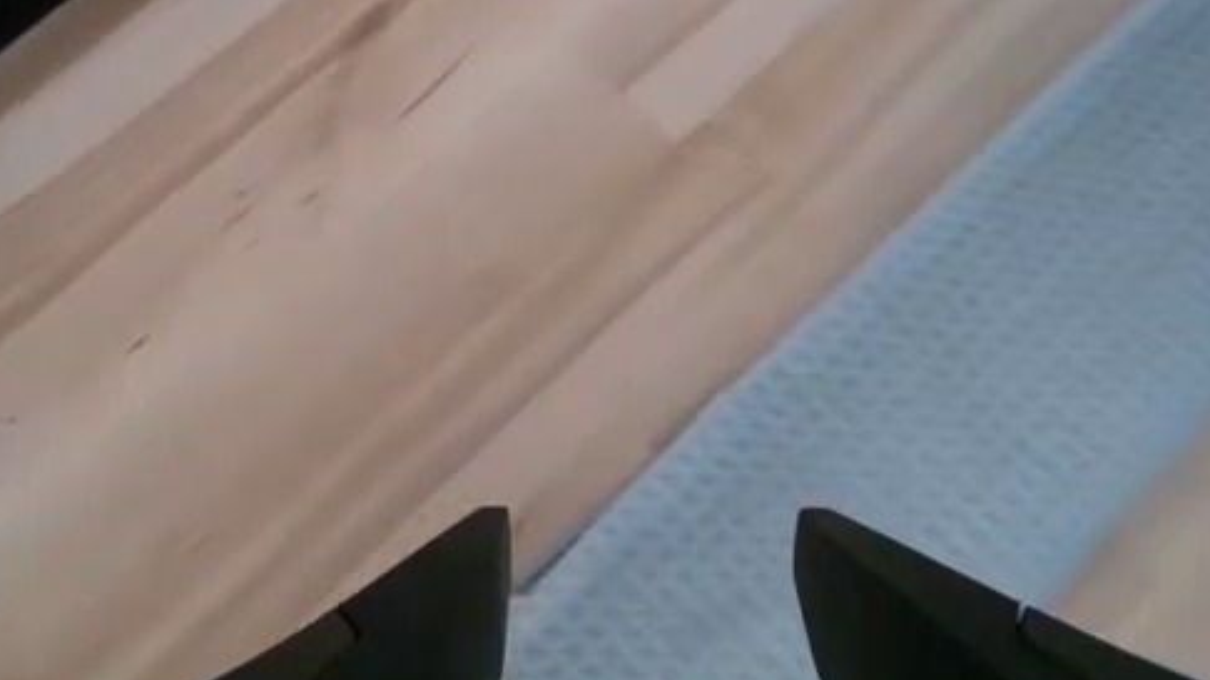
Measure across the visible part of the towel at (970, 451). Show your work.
Real size ≈ 10.2 cm
Endpoints: (825, 304), (1082, 565)
Size in the image = √((1082 - 825)² + (565 - 304)²) = 366 px
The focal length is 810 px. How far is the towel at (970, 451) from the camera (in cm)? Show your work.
Distance from the camera = focal length × real size / size in the image = 810 × 10.2 / 366 = 22.6 cm
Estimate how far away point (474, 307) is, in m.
0.225
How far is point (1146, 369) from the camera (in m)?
0.232
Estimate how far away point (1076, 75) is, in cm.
24.5
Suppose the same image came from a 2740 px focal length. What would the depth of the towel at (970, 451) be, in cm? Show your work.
Distance from the camera = focal length × real size / size in the image = 2740 × 10.2 / 366 = 76.4 cm
